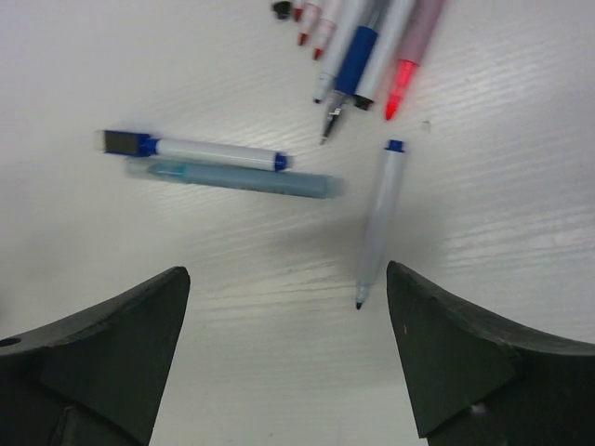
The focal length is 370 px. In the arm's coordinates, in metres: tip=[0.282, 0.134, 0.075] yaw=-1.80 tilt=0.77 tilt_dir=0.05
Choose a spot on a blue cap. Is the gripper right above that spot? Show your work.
Blue cap: at (395, 146)
Where the gripper would land: (314, 248)
Error right in the picture ~ 0.041 m
Error up in the picture ~ 0.053 m
Picture right, in the arm's axes = (cos(yaw), sin(yaw)) = (cos(-1.80), sin(-1.80)) = (-0.227, -0.974)
Picture up, in the arm's axes = (-sin(yaw), cos(yaw)) = (0.974, -0.227)
Move = error right * picture right + error up * picture up = 0.041 * (-0.227, -0.974) + 0.053 * (0.974, -0.227) = (0.042, -0.052) m
Target = tip + move = (0.282, 0.134) + (0.042, -0.052) = (0.324, 0.082) m
Distance to move = sqrt(0.042**2 + (-0.052)**2) = 0.067 m
Lined up (within 0.02 m)? 0.067 >= 0.02, so no
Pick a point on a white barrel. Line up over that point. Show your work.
White barrel: at (378, 53)
Where the gripper would land: (314, 248)
Error right in the picture ~ 0.033 m
Error up in the picture ~ 0.094 m
Picture right, in the arm's axes = (cos(yaw), sin(yaw)) = (cos(-1.80), sin(-1.80)) = (-0.227, -0.974)
Picture up, in the arm's axes = (-sin(yaw), cos(yaw)) = (0.974, -0.227)
Move = error right * picture right + error up * picture up = 0.033 * (-0.227, -0.974) + 0.094 * (0.974, -0.227) = (0.084, -0.053) m
Target = tip + move = (0.282, 0.134) + (0.084, -0.053) = (0.366, 0.081) m
Distance to move = sqrt(0.084**2 + (-0.053)**2) = 0.099 m
Lined up to begin with (within 0.02 m)? 0.099 >= 0.02, so no
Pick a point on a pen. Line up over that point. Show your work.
Pen: at (378, 227)
Where the gripper would land: (314, 248)
Error right in the picture ~ 0.034 m
Error up in the picture ~ 0.013 m
Picture right, in the arm's axes = (cos(yaw), sin(yaw)) = (cos(-1.80), sin(-1.80)) = (-0.227, -0.974)
Picture up, in the arm's axes = (-sin(yaw), cos(yaw)) = (0.974, -0.227)
Move = error right * picture right + error up * picture up = 0.034 * (-0.227, -0.974) + 0.013 * (0.974, -0.227) = (0.005, -0.036) m
Target = tip + move = (0.282, 0.134) + (0.005, -0.036) = (0.287, 0.098) m
Distance to move = sqrt(0.005**2 + (-0.036)**2) = 0.036 m
Lined up to begin with (within 0.02 m)? 0.036 >= 0.02, so no
